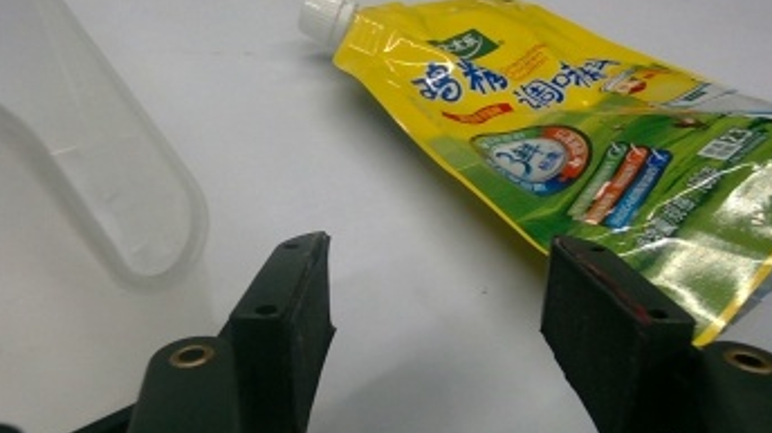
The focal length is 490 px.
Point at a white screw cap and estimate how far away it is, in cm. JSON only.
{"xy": [328, 12], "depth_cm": 20.3}
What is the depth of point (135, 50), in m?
0.212
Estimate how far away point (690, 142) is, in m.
0.145
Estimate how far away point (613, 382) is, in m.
0.076
